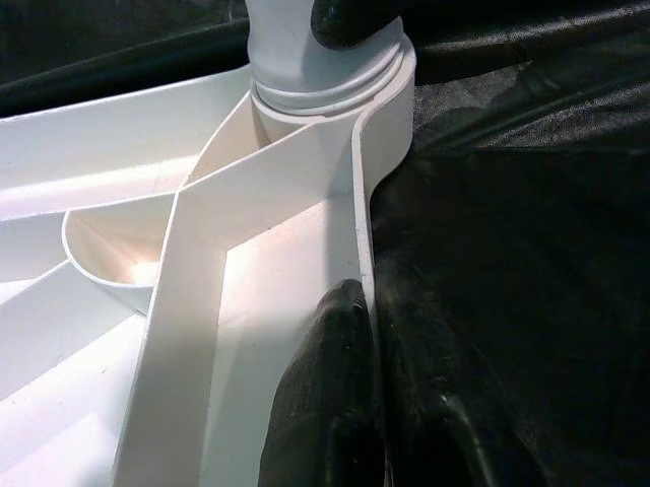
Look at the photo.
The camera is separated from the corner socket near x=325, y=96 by 11.5 centimeters.
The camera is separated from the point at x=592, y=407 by 9.1 centimeters.
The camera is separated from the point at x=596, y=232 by 11.9 centimeters.
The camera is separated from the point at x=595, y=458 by 8.1 centimeters.
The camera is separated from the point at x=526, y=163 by 12.2 centimeters.
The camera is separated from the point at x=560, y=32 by 15.8 centimeters.
